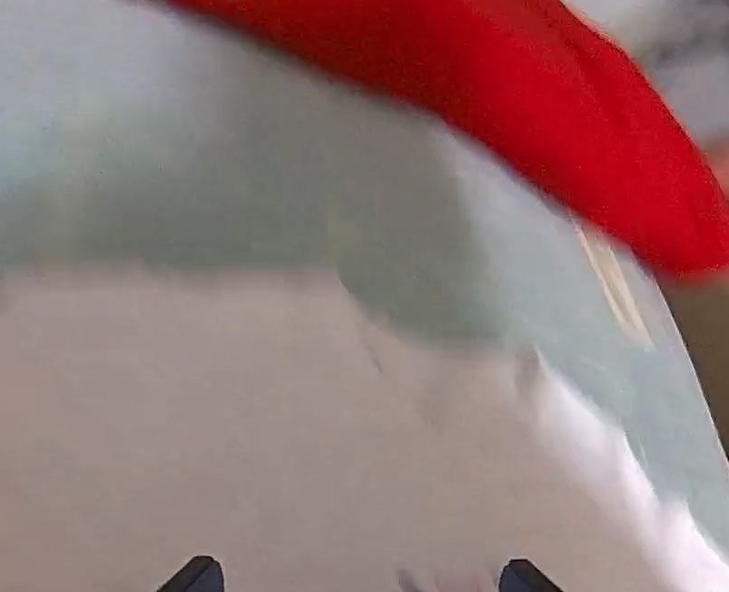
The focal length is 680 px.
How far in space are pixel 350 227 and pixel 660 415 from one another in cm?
36.3

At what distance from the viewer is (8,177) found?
0.850ft

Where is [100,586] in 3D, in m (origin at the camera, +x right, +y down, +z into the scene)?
(-0.079, 0.083, 0.175)

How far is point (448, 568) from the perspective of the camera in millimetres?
273

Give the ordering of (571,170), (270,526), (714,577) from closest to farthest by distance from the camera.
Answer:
(270,526), (714,577), (571,170)

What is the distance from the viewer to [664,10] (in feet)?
7.561

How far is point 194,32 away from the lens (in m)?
0.429

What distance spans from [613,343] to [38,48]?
1.686 feet

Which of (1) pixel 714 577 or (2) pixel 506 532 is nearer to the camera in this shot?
(2) pixel 506 532

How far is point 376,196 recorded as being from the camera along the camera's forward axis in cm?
44.3

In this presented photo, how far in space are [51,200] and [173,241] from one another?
0.060m

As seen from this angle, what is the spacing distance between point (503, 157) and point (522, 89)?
7.7 cm

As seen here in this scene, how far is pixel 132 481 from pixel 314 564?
7.4cm

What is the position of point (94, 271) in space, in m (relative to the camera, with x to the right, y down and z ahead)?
(-0.105, -0.012, 0.252)

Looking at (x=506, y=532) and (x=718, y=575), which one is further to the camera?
(x=718, y=575)

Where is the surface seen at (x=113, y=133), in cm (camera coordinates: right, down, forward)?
(-12.4, -8.5, 31.9)

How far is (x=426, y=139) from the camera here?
56.0 centimetres

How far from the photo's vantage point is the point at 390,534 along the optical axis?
0.265 metres

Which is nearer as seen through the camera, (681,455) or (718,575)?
(718,575)

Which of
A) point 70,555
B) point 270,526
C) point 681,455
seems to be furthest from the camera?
point 681,455

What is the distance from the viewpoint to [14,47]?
1.016 ft

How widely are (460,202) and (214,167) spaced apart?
9.14 inches

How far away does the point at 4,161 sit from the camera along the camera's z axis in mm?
263
